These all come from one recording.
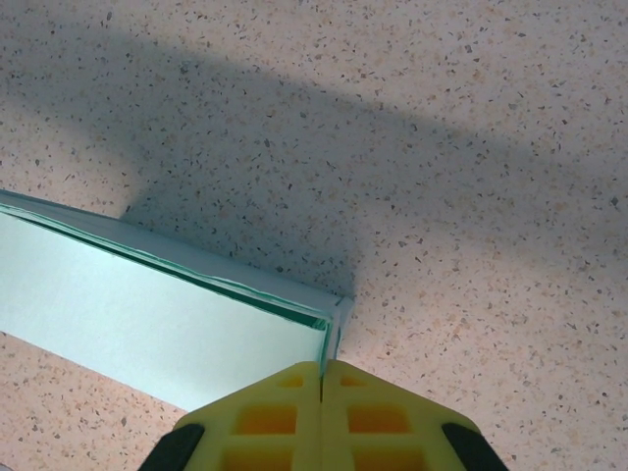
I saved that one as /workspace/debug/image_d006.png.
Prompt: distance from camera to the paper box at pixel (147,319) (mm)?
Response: Maybe 117 mm.

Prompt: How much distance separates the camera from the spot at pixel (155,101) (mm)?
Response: About 238 mm from the camera.

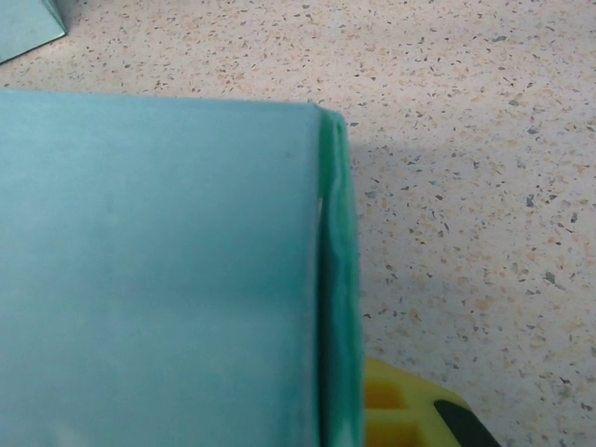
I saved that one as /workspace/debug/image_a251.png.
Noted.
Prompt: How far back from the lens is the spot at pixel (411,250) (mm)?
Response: Estimated at 140 mm.

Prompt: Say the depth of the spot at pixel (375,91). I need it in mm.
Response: Depth: 179 mm.

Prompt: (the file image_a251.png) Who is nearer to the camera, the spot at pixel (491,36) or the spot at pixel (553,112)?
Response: The spot at pixel (553,112) is nearer the lens.

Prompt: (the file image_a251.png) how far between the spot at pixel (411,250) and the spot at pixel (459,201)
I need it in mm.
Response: It's about 30 mm.

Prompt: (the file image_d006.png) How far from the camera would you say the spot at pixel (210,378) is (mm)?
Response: I'd estimate 112 mm.

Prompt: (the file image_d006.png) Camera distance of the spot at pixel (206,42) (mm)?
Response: Roughly 234 mm from the viewpoint.

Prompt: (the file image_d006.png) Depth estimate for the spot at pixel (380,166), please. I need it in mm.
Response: Depth: 216 mm.

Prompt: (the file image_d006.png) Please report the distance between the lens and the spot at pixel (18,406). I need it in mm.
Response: Looks like 247 mm.

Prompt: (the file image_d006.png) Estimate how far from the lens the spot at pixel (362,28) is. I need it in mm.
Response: Estimated at 220 mm.

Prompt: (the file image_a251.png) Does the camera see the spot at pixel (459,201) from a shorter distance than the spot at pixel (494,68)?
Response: Yes.

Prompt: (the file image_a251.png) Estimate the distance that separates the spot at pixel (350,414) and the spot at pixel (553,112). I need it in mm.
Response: approx 167 mm

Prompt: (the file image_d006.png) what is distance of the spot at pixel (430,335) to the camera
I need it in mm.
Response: Maybe 210 mm.

